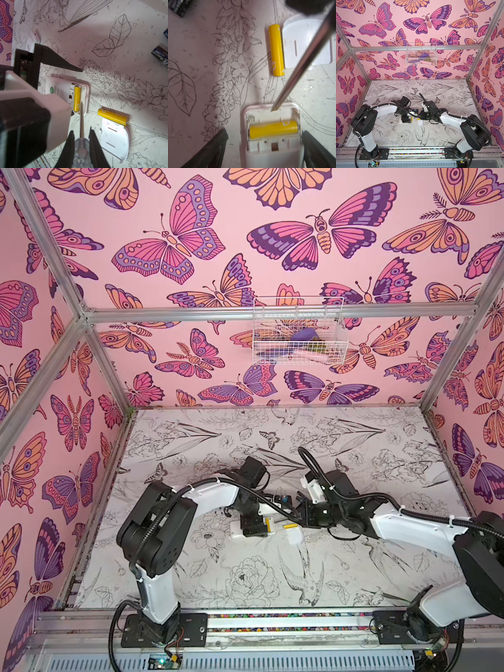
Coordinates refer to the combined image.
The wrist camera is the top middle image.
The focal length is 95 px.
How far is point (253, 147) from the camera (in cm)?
8.4
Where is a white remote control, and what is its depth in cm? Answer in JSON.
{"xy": [272, 153], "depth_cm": 8.3}
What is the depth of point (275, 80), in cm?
9.5
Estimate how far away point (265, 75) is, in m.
0.095
